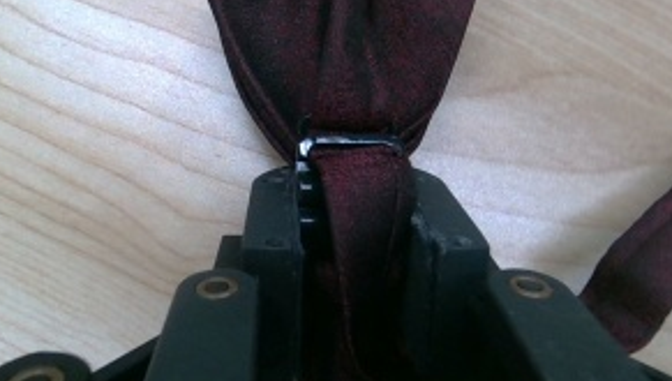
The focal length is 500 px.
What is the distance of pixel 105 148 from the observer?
11.2cm

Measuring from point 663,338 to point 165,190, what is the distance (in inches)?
4.18

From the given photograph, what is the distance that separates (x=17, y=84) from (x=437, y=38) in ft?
0.315

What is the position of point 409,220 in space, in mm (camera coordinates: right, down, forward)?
(12, 5, 83)

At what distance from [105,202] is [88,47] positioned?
1.49 inches

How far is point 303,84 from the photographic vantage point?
9.2cm

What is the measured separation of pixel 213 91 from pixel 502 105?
0.068 m

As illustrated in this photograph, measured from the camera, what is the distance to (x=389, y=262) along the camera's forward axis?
85 mm

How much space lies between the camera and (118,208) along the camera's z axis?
11.1 cm

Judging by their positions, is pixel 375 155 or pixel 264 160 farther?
pixel 264 160

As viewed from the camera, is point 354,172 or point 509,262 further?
point 509,262

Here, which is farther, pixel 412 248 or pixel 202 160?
pixel 202 160

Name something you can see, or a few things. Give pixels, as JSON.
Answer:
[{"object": "dark red bow tie", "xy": [340, 35]}]

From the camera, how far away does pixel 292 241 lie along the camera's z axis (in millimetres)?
73

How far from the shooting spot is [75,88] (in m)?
0.114

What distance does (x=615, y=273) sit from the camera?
3.86 inches

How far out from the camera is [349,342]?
85 millimetres

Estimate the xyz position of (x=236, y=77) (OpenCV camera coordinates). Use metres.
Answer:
(-0.019, -0.021, 0.094)
